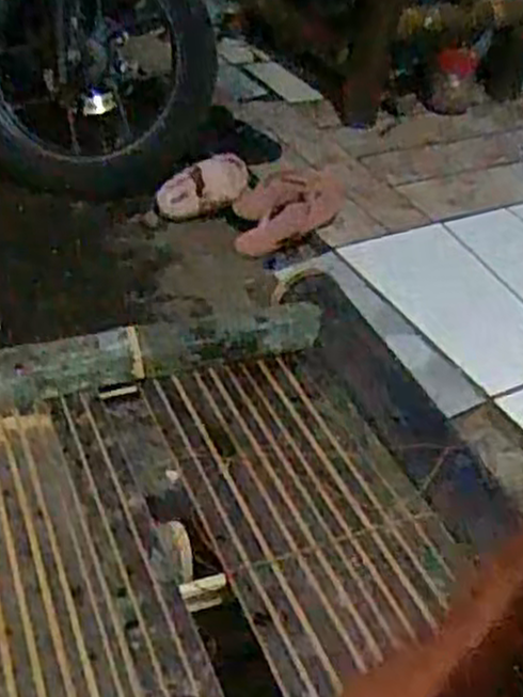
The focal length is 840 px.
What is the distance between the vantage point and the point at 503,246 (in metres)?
1.64

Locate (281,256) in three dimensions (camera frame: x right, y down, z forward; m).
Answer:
(0.036, -0.167, 1.516)

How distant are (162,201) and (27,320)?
341mm

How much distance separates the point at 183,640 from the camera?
55.4cm

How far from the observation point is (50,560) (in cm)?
59.2

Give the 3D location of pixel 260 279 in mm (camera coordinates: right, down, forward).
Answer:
(-1, -122, 1466)

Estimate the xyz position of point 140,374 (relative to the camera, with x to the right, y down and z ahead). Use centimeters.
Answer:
(-10.8, 2.2, 74.6)

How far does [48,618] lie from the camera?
0.56 meters

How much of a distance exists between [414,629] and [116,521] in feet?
0.73

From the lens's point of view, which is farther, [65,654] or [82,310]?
[82,310]

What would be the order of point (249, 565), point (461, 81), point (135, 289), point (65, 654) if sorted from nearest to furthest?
point (65, 654) < point (249, 565) < point (135, 289) < point (461, 81)

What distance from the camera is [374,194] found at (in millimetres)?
1608

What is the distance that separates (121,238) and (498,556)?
1016 mm

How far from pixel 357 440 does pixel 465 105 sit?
1.46m

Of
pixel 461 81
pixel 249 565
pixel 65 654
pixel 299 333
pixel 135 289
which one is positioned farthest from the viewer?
pixel 461 81

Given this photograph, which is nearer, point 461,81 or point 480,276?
point 480,276

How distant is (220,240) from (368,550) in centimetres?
97.5

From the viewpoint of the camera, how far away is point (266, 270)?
4.854 ft

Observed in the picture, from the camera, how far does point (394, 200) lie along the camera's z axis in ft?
5.31

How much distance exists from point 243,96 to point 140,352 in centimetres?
127.5

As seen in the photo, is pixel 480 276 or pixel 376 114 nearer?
pixel 480 276

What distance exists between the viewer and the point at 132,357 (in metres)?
0.75

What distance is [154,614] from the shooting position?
0.57 metres
